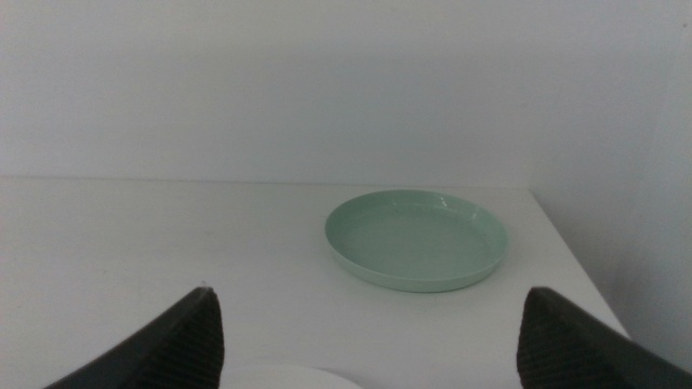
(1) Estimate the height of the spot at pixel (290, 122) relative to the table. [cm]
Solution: Relative to the table, the height of the spot at pixel (290, 122) is 7.8 centimeters.
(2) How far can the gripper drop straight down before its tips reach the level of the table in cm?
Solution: The tool tip's height over the table is 18.5 centimeters.
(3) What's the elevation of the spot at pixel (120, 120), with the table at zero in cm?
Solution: Relative to the table, the height of the spot at pixel (120, 120) is 7.4 centimeters.
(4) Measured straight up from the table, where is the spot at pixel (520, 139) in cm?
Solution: Relative to the table, the height of the spot at pixel (520, 139) is 7.0 centimeters.
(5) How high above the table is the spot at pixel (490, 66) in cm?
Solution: Measured up from the table, the spot at pixel (490, 66) is at 15.9 centimeters.
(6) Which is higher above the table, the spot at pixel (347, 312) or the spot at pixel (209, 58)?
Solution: Of the spot at pixel (347, 312) and the spot at pixel (209, 58), the spot at pixel (209, 58) is higher.
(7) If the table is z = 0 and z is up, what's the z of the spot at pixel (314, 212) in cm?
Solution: Relative to the table, the height of the spot at pixel (314, 212) is 0.0 centimeters.
